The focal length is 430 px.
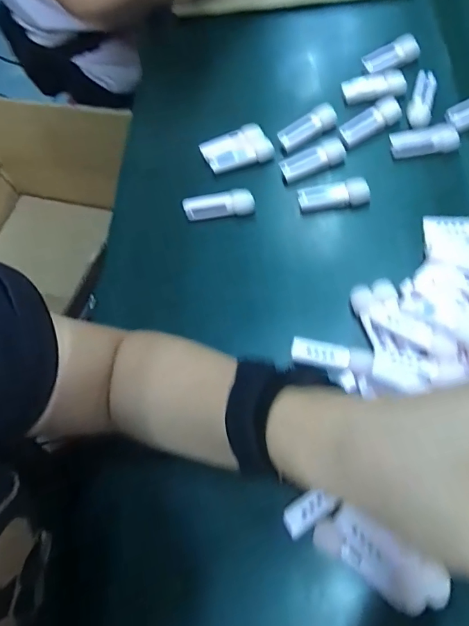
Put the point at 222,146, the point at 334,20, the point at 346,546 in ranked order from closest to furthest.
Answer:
the point at 346,546
the point at 222,146
the point at 334,20

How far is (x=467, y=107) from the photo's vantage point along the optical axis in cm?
36.8

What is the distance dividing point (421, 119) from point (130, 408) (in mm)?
360

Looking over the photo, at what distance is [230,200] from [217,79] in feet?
0.70

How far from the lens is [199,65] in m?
0.50

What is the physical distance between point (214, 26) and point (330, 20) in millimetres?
146

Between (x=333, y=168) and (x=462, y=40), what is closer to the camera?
(x=333, y=168)

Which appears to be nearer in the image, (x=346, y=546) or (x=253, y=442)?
(x=253, y=442)

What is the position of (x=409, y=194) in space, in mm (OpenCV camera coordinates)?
(180, -124, 404)

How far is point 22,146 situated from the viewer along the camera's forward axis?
789 millimetres

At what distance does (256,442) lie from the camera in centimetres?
19.5

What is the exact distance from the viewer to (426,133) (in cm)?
36.5

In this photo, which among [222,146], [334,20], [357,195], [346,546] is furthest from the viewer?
[334,20]

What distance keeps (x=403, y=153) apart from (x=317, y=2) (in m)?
0.26

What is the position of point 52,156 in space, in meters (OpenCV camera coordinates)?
(-0.332, -0.301, 0.817)

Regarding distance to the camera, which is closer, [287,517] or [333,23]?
[287,517]

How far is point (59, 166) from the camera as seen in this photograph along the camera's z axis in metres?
0.85

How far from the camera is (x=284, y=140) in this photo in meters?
0.40

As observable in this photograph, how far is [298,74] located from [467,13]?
0.26 m

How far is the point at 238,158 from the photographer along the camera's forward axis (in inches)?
16.15

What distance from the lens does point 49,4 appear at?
1.825ft

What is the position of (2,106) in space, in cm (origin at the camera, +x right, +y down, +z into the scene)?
(-35.1, -32.5, 67.2)
